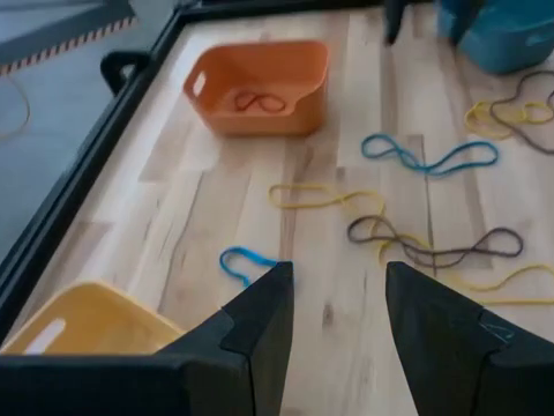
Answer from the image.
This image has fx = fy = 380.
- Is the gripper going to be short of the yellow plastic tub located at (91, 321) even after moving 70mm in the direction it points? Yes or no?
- Yes.
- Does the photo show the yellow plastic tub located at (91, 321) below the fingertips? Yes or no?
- Yes.
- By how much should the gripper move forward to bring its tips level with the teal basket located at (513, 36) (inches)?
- 12.7in.
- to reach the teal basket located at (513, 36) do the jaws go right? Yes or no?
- Yes.
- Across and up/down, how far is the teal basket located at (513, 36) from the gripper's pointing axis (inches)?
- Right by 7.9in, then up by 3.7in.
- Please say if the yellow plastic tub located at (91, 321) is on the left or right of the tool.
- Left.
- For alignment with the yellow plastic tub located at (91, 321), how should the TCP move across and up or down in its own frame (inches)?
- Left by 7.0in, then down by 4.8in.
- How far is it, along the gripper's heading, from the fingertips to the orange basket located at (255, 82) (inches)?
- 15.6in.
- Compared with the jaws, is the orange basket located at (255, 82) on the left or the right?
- Left.
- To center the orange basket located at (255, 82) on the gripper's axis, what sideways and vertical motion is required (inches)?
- Left by 3.0in, then up by 1.9in.
